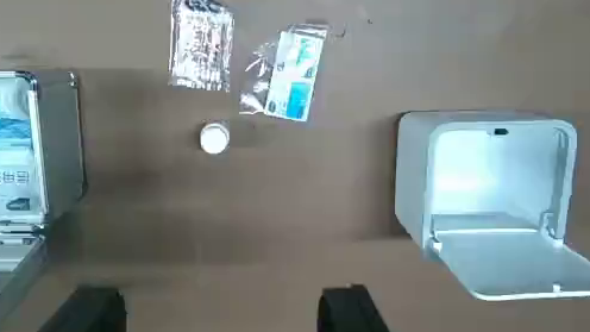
gripper aperture needed for the blue-and-white packet? I need it in centimeters.
7.9 cm
How far apart, point to point, are the white waste bin located at [487, 196] and the small white medicine bottle located at [215, 138]? I need it in centimeters.
34.7 cm
Could you estimate how far the blue-and-white packet is from the camera? I need it in centimeters.
55.1 cm
Can you tell whether the small white medicine bottle is broader than 2 cm?
yes
Distance of the white waste bin from the lens? I need it in centimeters.
57.1 cm
For this image, determine the depth of the small white medicine bottle. I need it in centimeters.
50.7 cm
